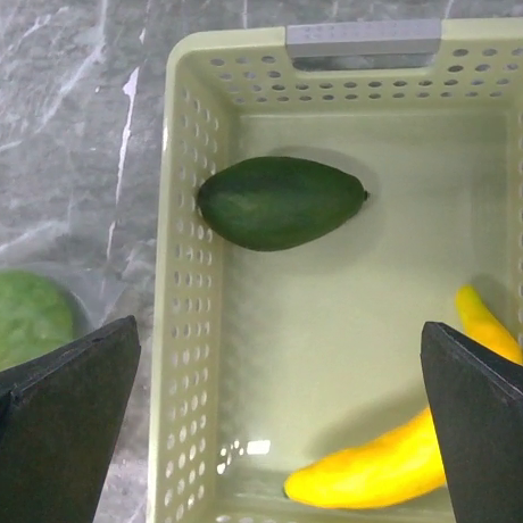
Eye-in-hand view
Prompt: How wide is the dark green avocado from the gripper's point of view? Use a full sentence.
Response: Measured across, the dark green avocado comes to 5.6 centimetres.

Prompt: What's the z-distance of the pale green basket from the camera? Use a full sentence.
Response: The z-distance from the camera to the pale green basket is 29.8 centimetres.

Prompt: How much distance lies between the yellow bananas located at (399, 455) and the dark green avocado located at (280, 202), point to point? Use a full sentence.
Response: distance from the yellow bananas to the dark green avocado is roughly 15.0 centimetres

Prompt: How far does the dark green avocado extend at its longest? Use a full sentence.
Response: The span of the dark green avocado along its longest direction is 9.8 centimetres.

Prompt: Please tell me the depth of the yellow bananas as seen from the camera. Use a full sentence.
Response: In camera coordinates, the yellow bananas has a depth of 25.4 centimetres.

